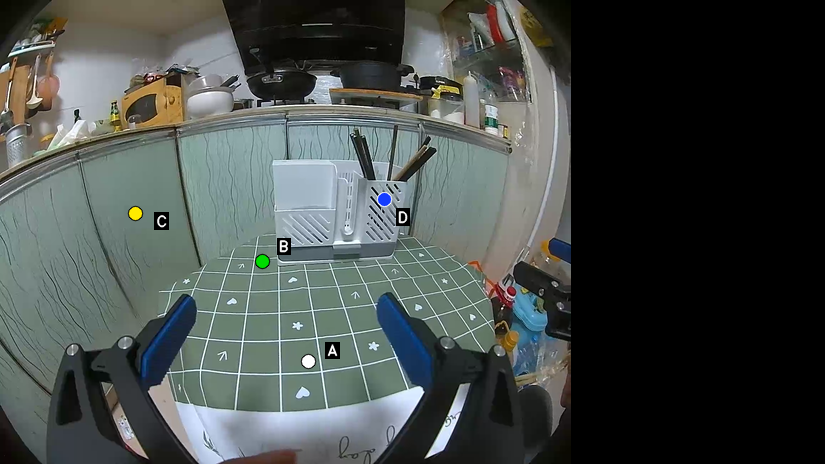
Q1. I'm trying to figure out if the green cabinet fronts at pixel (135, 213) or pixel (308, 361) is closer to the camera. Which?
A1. pixel (308, 361)

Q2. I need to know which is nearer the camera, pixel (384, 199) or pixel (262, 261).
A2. pixel (384, 199)

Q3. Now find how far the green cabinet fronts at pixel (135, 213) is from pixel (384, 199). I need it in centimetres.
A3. approx. 71.8 centimetres

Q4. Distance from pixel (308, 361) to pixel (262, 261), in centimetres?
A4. approx. 23.7 centimetres

